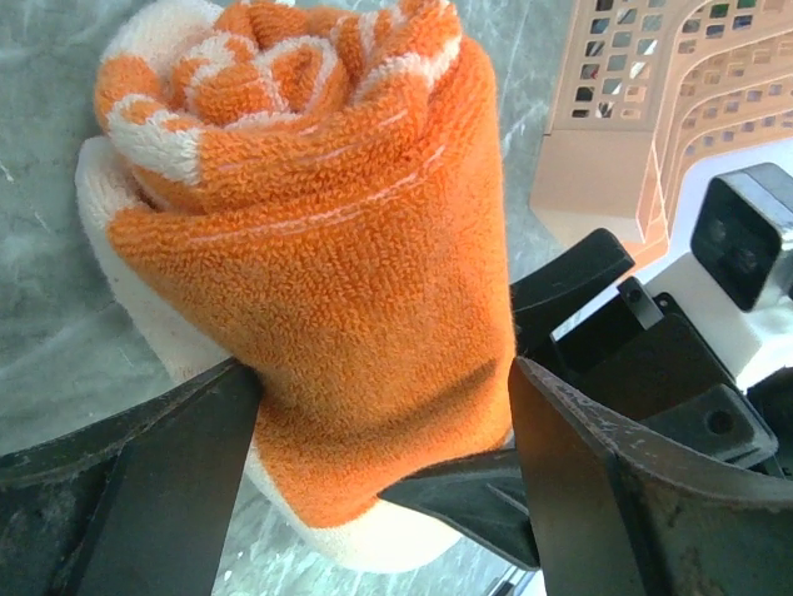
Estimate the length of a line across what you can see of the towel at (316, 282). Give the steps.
Actual size ≈ 10.6 cm
Opposite edges: (116, 297), (506, 269)
Size in the image = √((506 - 116)² + (297 - 269)²) = 391 px
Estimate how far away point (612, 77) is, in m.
0.44
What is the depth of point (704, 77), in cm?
56.0
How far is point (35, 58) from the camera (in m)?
0.13
